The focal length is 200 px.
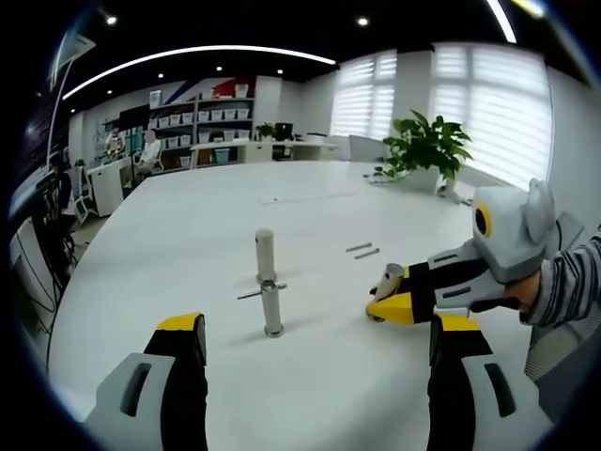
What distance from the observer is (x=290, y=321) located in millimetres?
185

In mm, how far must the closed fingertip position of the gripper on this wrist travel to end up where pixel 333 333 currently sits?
76

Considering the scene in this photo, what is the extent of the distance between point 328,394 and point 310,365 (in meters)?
0.03

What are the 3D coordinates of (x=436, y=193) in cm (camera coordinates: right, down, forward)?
(57.3, -17.1, 78.7)

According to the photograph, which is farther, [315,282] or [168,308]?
[315,282]

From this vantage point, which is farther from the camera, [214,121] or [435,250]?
[214,121]

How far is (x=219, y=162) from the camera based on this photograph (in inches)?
161.85

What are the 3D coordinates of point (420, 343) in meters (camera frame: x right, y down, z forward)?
(0.111, 0.118, 0.160)

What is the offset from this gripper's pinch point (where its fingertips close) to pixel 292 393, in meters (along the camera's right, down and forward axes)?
(-0.020, 0.070, 0.002)

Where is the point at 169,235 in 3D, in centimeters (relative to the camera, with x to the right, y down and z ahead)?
(-26.6, 1.0, 29.9)

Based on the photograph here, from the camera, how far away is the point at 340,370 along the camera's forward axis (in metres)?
0.14

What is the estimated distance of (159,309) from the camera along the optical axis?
0.16m

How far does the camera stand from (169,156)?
368.4 cm

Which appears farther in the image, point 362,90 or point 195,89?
point 195,89

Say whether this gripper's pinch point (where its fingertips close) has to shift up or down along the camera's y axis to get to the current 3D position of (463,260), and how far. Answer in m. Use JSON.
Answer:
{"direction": "up", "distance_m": 0.028}

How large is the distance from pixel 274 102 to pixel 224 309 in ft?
18.27

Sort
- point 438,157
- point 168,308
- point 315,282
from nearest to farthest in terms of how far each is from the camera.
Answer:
1. point 168,308
2. point 315,282
3. point 438,157

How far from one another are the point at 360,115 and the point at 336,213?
3608mm

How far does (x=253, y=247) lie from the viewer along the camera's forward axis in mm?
297

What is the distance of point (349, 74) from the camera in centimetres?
320.5

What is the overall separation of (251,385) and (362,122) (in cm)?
388.1

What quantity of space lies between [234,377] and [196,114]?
17.257 ft

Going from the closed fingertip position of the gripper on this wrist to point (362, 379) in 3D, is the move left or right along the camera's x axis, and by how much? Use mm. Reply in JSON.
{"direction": "right", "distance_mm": 38}

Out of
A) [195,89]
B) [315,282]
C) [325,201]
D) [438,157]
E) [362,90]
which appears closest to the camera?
[315,282]

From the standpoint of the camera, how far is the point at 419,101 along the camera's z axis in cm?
210.4

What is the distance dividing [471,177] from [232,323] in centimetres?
264.0

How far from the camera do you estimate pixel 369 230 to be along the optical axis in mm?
383
